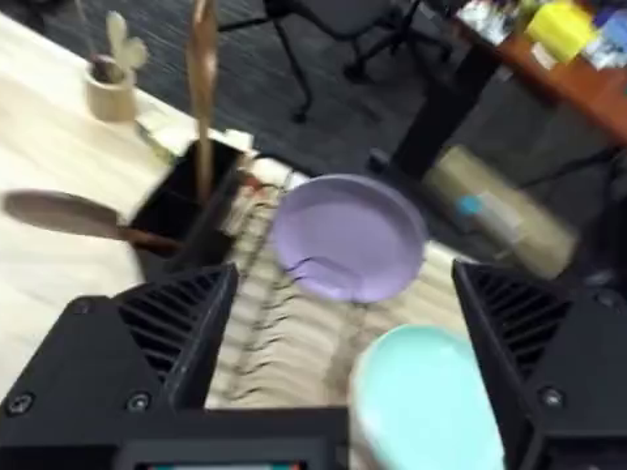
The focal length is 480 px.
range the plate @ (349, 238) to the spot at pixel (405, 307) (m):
0.13
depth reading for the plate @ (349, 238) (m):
0.56
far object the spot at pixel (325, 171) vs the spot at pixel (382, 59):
spot at pixel (382, 59)
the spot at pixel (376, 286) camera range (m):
0.56
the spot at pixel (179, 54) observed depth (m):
2.06
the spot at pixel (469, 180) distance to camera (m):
1.87
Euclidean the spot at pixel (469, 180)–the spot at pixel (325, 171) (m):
0.57
